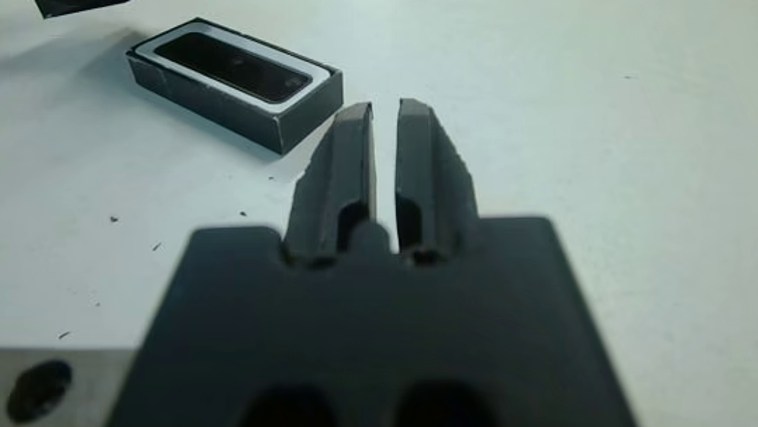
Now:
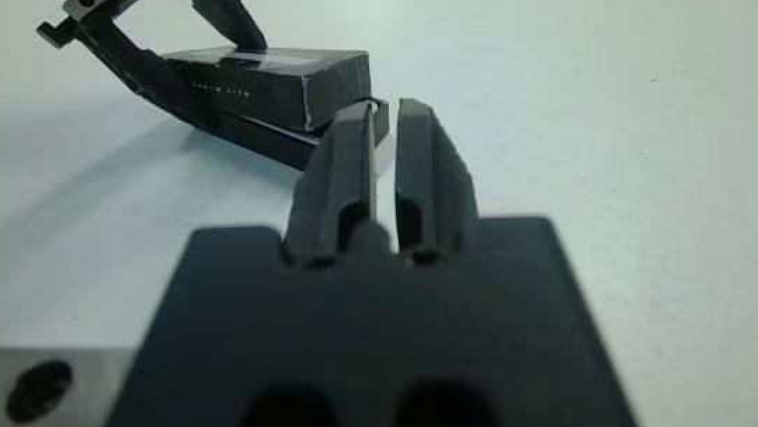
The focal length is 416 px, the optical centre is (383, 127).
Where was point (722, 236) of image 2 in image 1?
[685, 234]
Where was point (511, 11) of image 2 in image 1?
[497, 1]
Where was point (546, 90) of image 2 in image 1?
[520, 77]
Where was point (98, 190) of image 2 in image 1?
[31, 138]
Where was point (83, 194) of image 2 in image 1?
[14, 140]
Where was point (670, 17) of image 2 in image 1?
[659, 19]
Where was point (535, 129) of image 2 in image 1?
[502, 114]
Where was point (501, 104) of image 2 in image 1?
[471, 87]
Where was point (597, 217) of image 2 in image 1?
[553, 204]
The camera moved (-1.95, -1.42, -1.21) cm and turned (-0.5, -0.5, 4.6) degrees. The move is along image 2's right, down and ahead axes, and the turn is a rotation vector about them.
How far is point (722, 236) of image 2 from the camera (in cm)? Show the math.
Match in image 1: (685, 234)
Lens distortion: small
With the camera's turn undone = (685, 234) rotated by (0.5, 0.5, -4.6) degrees = (697, 206)
Parallax in y = 206 − 236 = -30 px
Pixels from centre = 206 − 127 = 79 px
Depth = (focal length × move down − pixels from centre × move ahead) ÷ parallax = (416 × (-1.42) − 79 × (-1.21)) ÷ (-30) = (-590.72 − (-95.59)) ÷ (-30) = -495.13 ÷ (-30) = 16.5 cm
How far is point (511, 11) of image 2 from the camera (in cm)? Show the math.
Match in image 1: (497, 1)
Lens distortion: small
With the camera's turn undone = (497, 1) rotated by (0.5, 0.5, -4.6) degrees = (491, -12)
Parallax in y = -12 − 11 = -23 px
Pixels from centre = -12 − 127 = -139 px
Depth = (focal length × move down − pixels from centre × move ahead) ÷ parallax = (416 × (-1.42) − (-139) × (-1.21)) ÷ (-23) = (-590.72 − 168.19) ÷ (-23) = -758.91 ÷ (-23) = 33.0 cm
